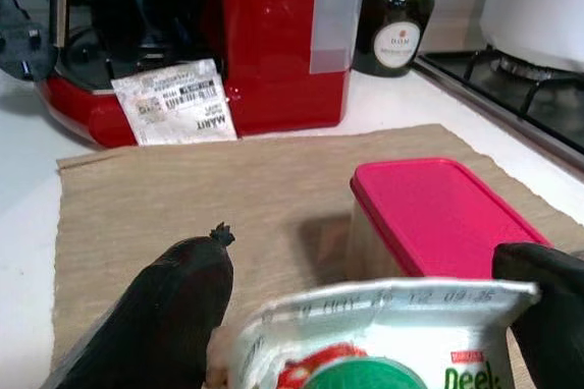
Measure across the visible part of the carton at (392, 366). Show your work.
Physical span: about 5.6 cm
Edge pixels: (223, 367), (508, 366)
Span in pixels = sqrt((508 - 223)^2 + (367 - 366)^2) = 285 px
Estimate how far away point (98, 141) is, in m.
0.281
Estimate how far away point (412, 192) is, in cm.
18.7
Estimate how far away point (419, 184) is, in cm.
19.3
